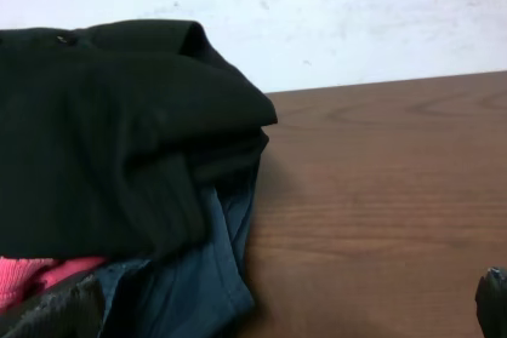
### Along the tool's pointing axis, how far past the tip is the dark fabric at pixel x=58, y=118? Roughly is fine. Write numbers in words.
twelve centimetres

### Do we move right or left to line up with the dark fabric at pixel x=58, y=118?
left

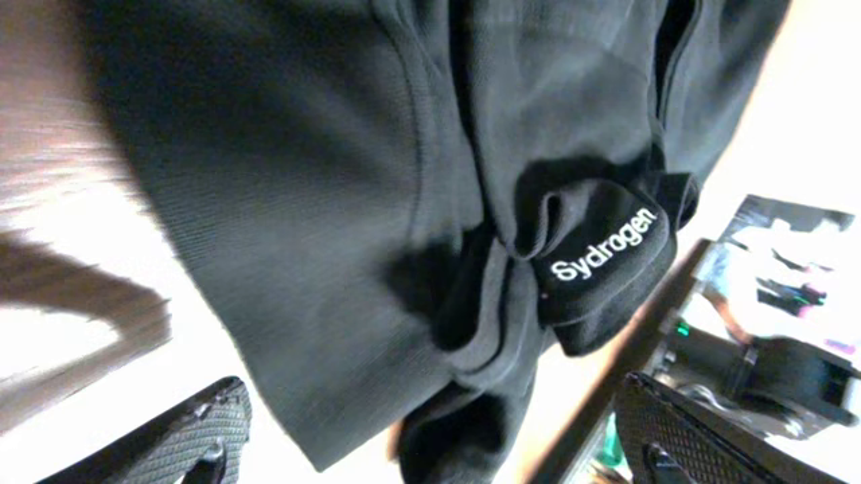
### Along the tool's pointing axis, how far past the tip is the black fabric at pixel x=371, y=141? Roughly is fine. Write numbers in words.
five centimetres

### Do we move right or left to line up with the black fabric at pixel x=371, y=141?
left

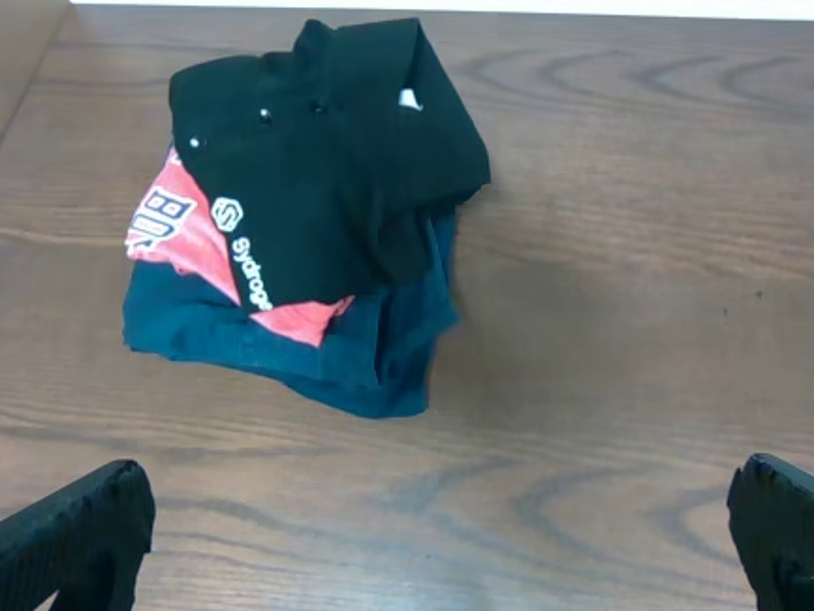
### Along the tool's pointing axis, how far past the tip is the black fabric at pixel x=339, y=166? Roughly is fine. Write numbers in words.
thirty-five centimetres

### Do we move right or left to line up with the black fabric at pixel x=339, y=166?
left

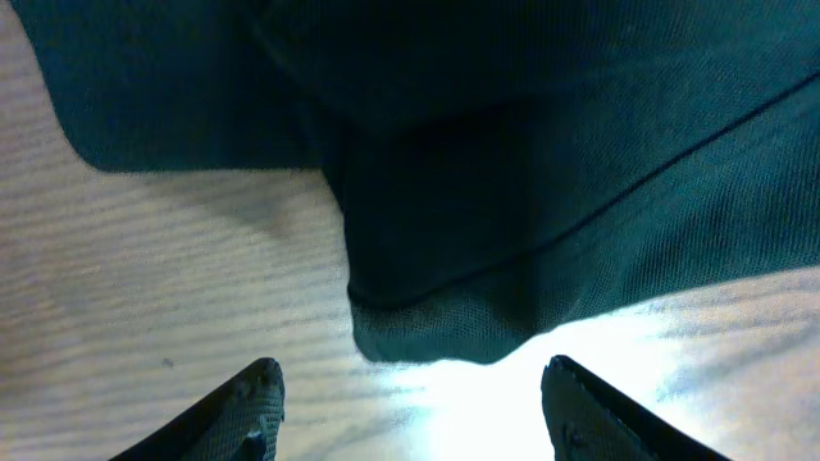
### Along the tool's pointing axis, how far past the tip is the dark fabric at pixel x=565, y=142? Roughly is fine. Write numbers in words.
three centimetres

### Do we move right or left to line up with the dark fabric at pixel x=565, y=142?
right

